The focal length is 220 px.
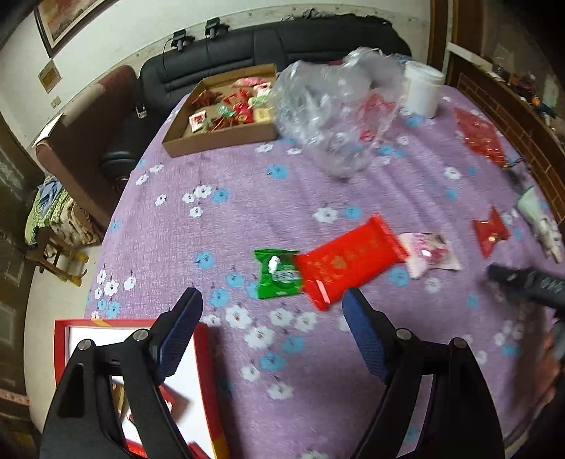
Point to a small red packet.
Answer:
[491,231]

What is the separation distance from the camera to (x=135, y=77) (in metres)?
1.116

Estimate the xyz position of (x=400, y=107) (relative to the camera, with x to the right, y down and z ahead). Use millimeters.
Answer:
(262, -254, 334)

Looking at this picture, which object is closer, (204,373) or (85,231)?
(204,373)

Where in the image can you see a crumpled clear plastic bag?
(335, 106)

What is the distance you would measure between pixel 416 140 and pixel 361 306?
317 millimetres

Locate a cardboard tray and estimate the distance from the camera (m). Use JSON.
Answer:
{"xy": [219, 141], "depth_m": 0.326}

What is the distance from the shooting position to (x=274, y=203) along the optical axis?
0.861ft

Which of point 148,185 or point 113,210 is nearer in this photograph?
point 148,185

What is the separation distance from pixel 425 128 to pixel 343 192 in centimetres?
24.6

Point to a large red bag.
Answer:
(480, 136)

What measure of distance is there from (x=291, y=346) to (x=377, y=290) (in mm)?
100

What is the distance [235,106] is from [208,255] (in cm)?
30.9

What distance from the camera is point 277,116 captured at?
0.266 meters

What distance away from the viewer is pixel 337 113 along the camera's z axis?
27.3 cm

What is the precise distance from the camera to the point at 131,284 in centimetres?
22.8

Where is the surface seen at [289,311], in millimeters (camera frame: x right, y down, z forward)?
(17, 75, 197)

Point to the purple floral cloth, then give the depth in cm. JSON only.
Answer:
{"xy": [212, 247], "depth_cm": 24.4}

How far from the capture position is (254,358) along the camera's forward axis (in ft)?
0.580

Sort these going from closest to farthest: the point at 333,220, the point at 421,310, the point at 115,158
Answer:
the point at 421,310 → the point at 333,220 → the point at 115,158

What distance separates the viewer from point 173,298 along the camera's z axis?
0.217m

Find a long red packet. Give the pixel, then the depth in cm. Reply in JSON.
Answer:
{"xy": [350, 261], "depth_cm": 19.6}

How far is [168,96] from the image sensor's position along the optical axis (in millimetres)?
1108
